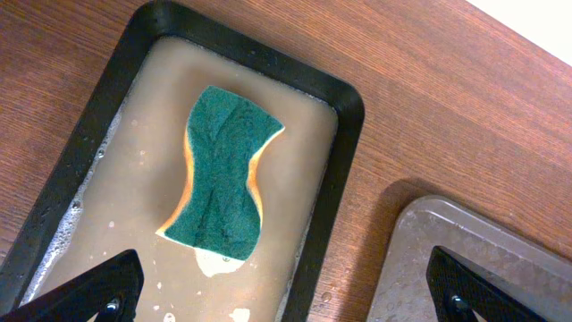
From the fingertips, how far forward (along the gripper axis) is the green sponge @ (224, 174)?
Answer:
approximately 11.5 cm
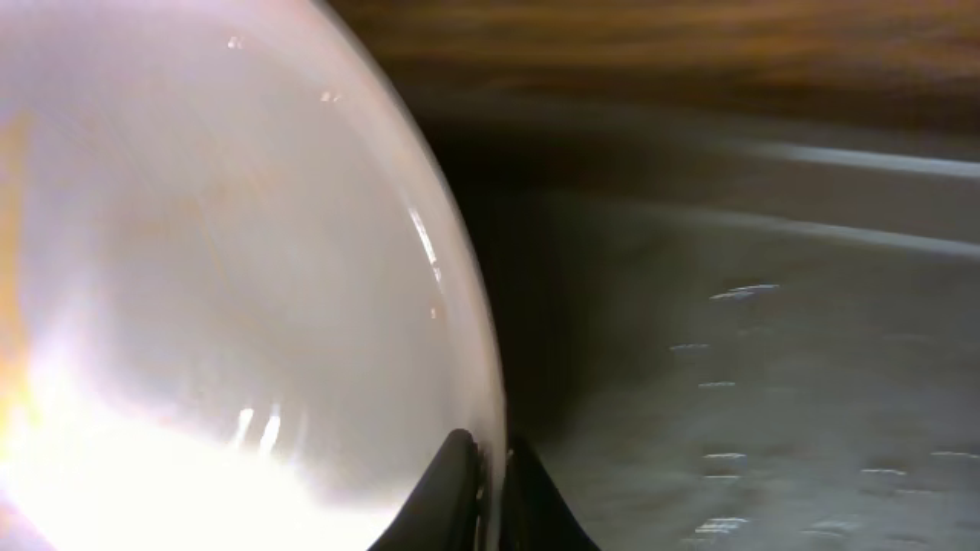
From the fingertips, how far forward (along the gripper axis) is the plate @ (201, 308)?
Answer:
approximately 3.2 cm
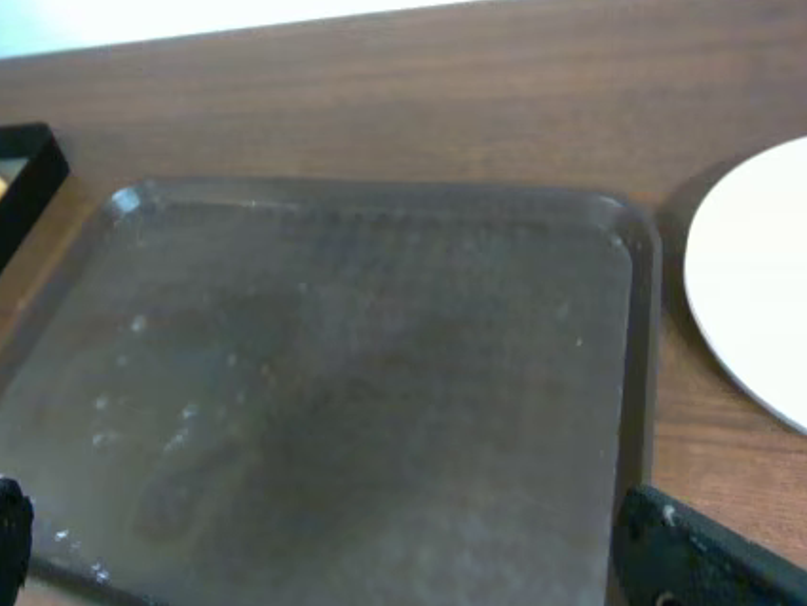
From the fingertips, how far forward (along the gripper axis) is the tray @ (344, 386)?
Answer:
approximately 22.7 cm
